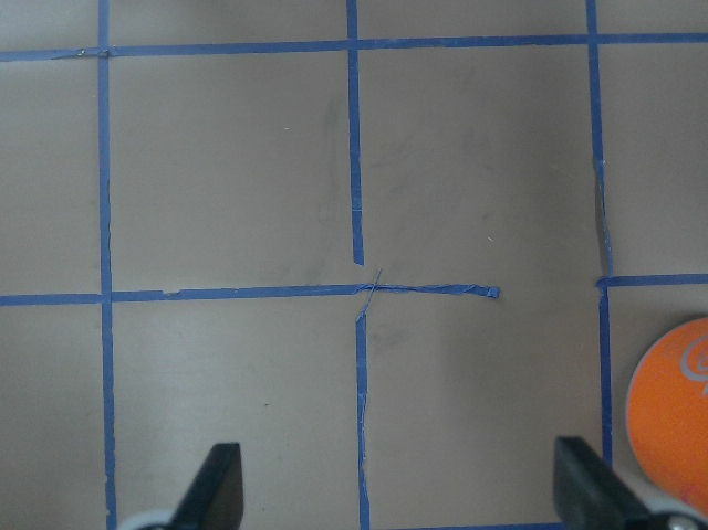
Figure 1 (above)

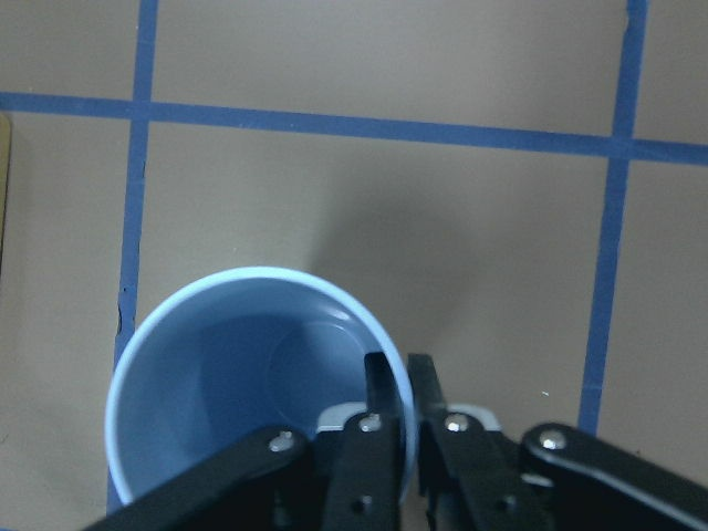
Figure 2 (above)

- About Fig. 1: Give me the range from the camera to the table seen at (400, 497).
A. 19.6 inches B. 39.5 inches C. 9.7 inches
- A
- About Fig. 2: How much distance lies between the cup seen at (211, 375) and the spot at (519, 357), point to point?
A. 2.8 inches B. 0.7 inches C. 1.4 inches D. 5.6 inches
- D
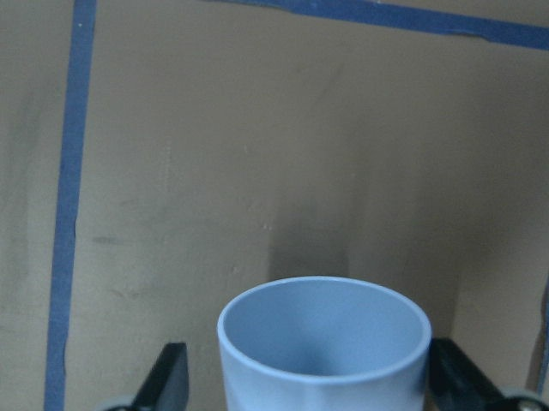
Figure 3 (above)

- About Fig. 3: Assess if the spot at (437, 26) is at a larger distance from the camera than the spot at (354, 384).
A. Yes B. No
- A
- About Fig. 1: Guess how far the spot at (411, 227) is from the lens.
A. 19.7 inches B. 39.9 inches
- A
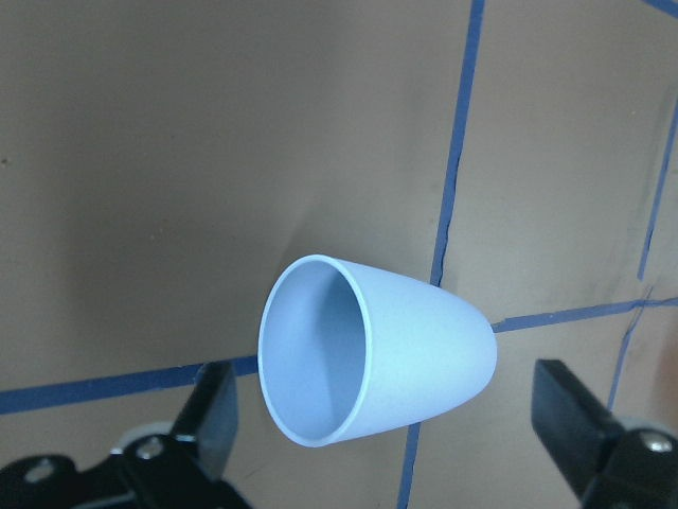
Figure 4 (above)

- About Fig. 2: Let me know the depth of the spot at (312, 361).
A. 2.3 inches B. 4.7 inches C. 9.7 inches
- C
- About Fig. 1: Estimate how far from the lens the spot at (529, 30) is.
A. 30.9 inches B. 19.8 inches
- B
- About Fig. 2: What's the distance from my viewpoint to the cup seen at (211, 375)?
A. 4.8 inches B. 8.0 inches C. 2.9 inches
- B
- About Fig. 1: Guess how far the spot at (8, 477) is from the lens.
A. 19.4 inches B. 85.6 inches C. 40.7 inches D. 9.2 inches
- A
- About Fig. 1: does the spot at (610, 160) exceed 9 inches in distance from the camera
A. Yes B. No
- A
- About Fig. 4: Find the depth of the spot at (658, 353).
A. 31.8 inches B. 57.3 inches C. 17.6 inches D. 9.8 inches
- C
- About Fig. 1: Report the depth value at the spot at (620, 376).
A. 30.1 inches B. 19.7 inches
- B
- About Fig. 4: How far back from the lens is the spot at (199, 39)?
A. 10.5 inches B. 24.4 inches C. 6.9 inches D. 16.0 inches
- C
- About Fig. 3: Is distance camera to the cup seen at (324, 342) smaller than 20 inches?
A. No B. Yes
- B
